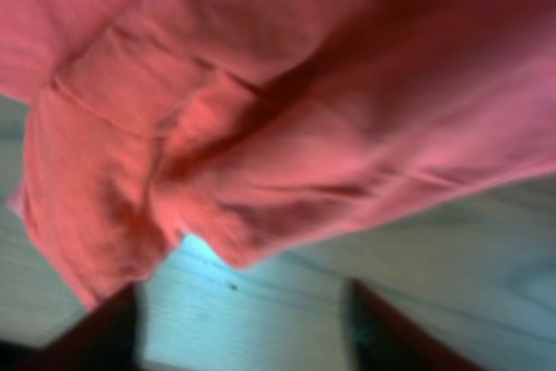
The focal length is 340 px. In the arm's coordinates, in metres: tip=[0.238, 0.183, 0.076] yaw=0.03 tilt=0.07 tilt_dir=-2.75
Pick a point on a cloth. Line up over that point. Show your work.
Cloth: at (258, 124)
Spot straight below the gripper: (251, 187)
Offset right in the image ~ 0.003 m
Offset up in the image ~ 0.029 m
Image right, in the arm's axes = (cos(yaw), sin(yaw)) = (cos(0.03), sin(0.03)) = (1.000, 0.030)
Image up, in the arm's axes = (-sin(yaw), cos(yaw)) = (-0.030, 1.000)
Move = offset right * image right + offset up * image up = 0.003 * (1.000, 0.030) + 0.029 * (-0.030, 1.000) = (0.002, 0.029) m
Target = tip + move = (0.238, 0.183) + (0.002, 0.029) = (0.240, 0.212) m
Distance to move = sqrt(0.002**2 + 0.029**2) = 0.029 m
Lined up already (within 0.02 m)? 0.029 >= 0.02, so no
